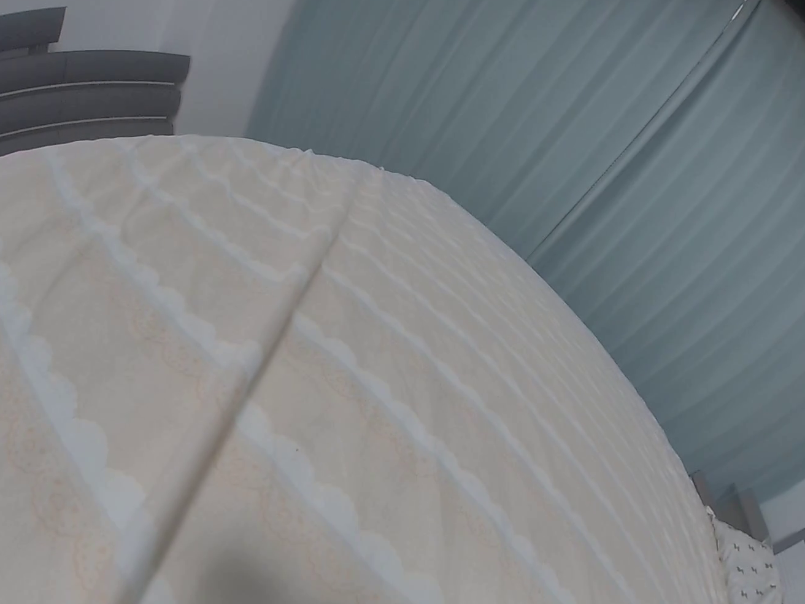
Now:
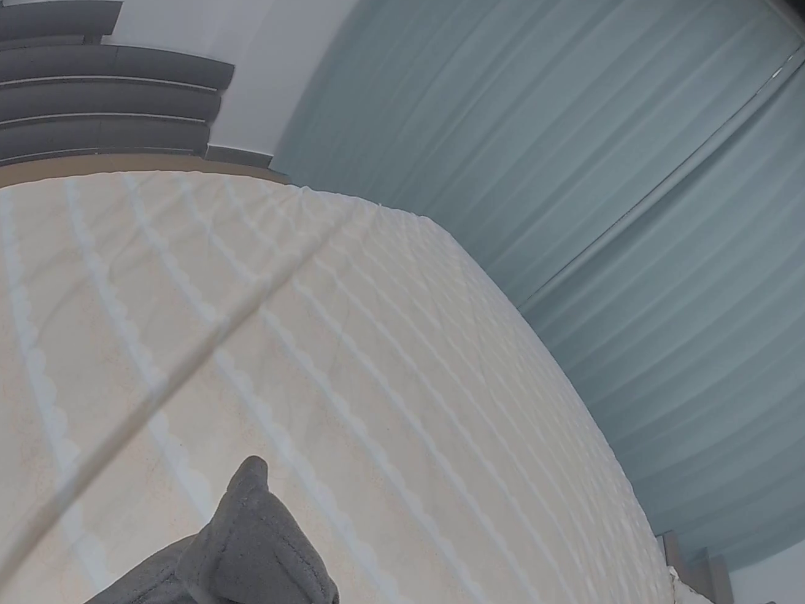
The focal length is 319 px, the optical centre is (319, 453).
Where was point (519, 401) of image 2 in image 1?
[570, 355]
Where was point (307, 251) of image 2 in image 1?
[341, 208]
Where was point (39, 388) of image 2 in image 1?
[47, 395]
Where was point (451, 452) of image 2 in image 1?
[550, 415]
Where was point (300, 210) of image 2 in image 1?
[315, 171]
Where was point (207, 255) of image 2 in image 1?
[238, 212]
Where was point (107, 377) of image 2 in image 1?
[154, 364]
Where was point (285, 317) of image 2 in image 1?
[353, 275]
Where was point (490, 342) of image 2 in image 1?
[527, 297]
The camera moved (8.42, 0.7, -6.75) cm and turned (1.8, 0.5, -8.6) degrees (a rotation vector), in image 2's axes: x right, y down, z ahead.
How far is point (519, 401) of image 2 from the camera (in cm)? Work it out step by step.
In image 1: (570, 355)
Lens distortion: too large to triangulate
Estimated depth ≈ 52.9 cm
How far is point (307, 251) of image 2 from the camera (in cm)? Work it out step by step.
In image 1: (341, 208)
Lens distortion: too large to triangulate
Estimated depth ≈ 40.3 cm
